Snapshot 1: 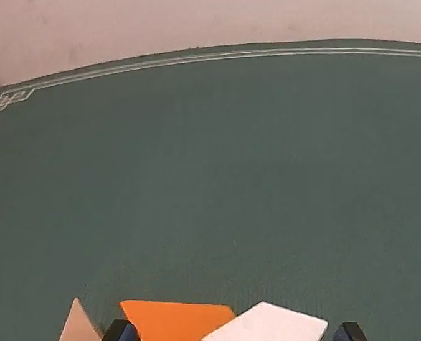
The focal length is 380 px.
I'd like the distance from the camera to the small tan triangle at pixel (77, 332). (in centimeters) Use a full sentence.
The small tan triangle at pixel (77, 332) has a depth from the camera of 13.4 centimeters.

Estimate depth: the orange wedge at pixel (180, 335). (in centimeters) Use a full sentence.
The range from the camera to the orange wedge at pixel (180, 335) is 13.1 centimeters.

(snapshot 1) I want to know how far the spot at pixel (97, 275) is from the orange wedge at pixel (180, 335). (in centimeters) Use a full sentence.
The distance separating the spot at pixel (97, 275) and the orange wedge at pixel (180, 335) is roughly 8.1 centimeters.

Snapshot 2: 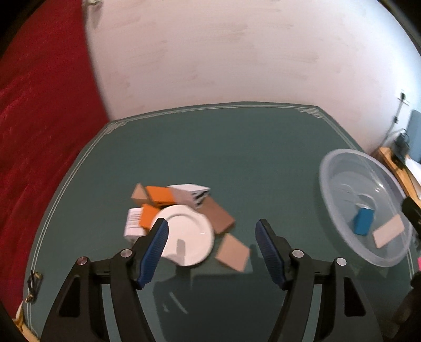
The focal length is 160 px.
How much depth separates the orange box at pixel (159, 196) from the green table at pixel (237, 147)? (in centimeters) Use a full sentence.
The difference in camera distance, the green table at pixel (237, 147) minus the orange box at pixel (159, 196), is 11.1 centimeters.

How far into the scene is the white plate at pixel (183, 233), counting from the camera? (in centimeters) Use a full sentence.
From where the picture was taken, the white plate at pixel (183, 233) is about 16.2 centimeters away.

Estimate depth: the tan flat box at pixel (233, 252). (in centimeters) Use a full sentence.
The range from the camera to the tan flat box at pixel (233, 252) is 15.4 centimeters.

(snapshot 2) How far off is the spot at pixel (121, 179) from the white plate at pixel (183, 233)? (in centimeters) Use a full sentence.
The real-world distance between the white plate at pixel (183, 233) and the spot at pixel (121, 179) is approximately 18.7 centimeters.

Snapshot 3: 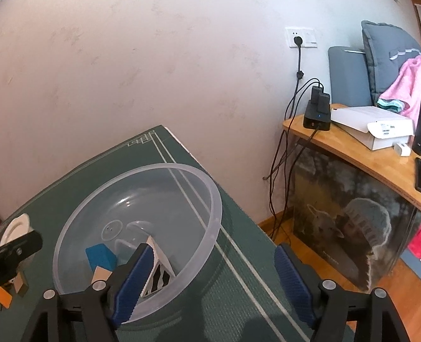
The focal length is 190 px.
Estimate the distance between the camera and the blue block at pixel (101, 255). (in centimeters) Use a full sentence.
The distance from the camera to the blue block at pixel (101, 255) is 17.2 centimeters.

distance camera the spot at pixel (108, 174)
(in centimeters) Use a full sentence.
From the viewpoint of this photo, the spot at pixel (108, 174) is 38.8 centimeters away.

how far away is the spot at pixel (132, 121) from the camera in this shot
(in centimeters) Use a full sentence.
The estimated depth of the spot at pixel (132, 121) from the camera is 54.1 centimeters.

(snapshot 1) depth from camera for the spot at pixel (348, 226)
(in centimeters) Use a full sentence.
The distance between the lens and the spot at pixel (348, 226) is 19.6 centimeters.

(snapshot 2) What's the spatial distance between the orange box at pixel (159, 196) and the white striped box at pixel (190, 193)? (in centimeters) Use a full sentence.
The white striped box at pixel (190, 193) lies at a distance from the orange box at pixel (159, 196) of about 4.8 centimeters.

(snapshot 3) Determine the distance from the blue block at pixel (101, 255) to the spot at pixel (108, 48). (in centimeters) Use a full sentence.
The distance from the blue block at pixel (101, 255) to the spot at pixel (108, 48) is 54.2 centimeters.

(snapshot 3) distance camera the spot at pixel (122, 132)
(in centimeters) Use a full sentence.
The distance between the camera and the spot at pixel (122, 132) comes out to 54.3 centimeters.

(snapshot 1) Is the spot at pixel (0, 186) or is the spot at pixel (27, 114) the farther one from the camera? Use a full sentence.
Out of the spot at pixel (0, 186) and the spot at pixel (27, 114), the one further from the camera is the spot at pixel (27, 114).

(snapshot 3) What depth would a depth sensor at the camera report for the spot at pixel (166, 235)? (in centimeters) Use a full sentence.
The spot at pixel (166, 235) has a depth from the camera of 21.0 centimeters.

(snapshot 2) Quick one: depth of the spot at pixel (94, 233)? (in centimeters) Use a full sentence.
The depth at the spot at pixel (94, 233) is 19.3 centimeters.

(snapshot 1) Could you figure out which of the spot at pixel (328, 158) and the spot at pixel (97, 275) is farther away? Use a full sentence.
Between the spot at pixel (328, 158) and the spot at pixel (97, 275), the greater distance from the camera belongs to the spot at pixel (328, 158).

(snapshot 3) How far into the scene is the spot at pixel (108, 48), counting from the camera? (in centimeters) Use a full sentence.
The spot at pixel (108, 48) lies at roughly 42.2 centimeters from the camera.

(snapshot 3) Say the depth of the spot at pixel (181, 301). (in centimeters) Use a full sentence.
The camera sees the spot at pixel (181, 301) at a depth of 14.1 centimeters.

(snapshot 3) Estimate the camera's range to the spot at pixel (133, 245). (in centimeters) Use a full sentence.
The depth at the spot at pixel (133, 245) is 20.4 centimeters.

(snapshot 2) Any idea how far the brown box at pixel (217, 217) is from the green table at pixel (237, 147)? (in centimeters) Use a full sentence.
The distance separating the brown box at pixel (217, 217) and the green table at pixel (237, 147) is roughly 16.1 centimeters.

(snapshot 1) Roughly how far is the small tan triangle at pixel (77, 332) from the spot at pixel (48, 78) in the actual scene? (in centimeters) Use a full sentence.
As the crow flies, the small tan triangle at pixel (77, 332) to the spot at pixel (48, 78) is 39.3 centimeters.

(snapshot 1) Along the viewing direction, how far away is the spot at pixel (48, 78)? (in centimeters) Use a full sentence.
The estimated depth of the spot at pixel (48, 78) from the camera is 44.8 centimeters.

